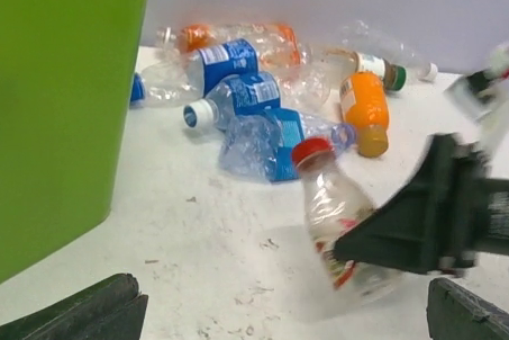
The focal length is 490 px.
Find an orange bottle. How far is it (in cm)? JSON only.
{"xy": [365, 114], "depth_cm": 65.5}
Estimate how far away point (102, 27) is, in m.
0.30
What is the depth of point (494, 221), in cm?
33.6
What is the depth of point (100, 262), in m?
0.44
